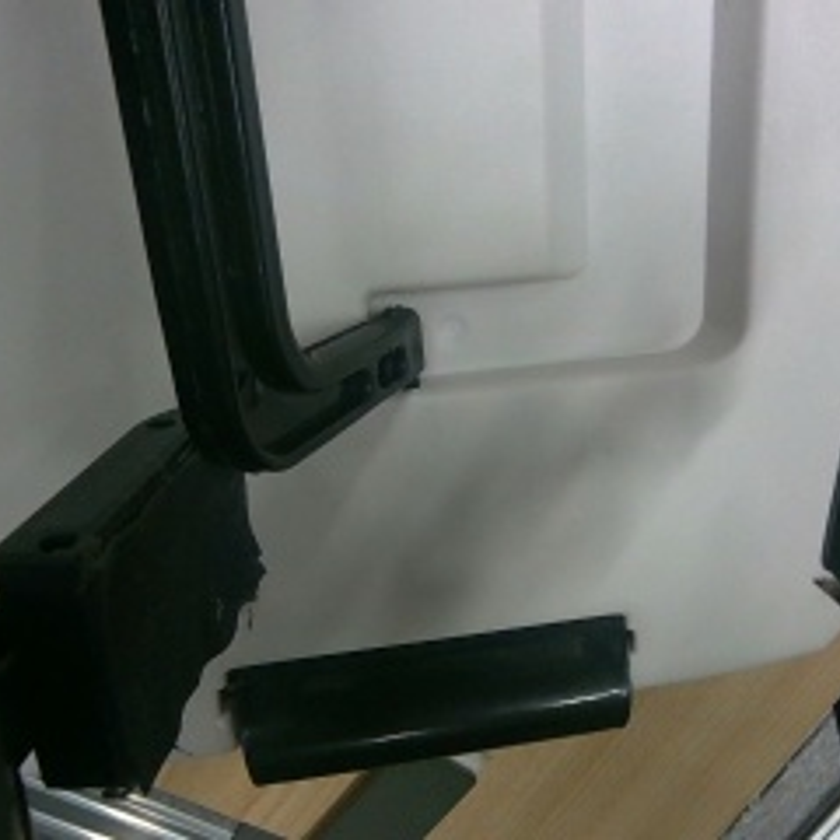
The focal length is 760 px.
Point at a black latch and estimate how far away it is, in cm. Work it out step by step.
Pixel: (428, 698)
Edges: (237, 729), (627, 667)
Size in pixels = √((627 - 237)² + (729 - 667)²) = 395 px
Real size ≈ 7.0 cm
Depth = focal length · real size / size in pixels = 760 · 7.0 / 395 = 13.5 cm
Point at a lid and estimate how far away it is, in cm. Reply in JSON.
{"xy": [568, 194], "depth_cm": 11.9}
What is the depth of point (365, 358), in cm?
10.4
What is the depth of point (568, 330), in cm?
12.7
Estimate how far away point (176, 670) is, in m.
0.08
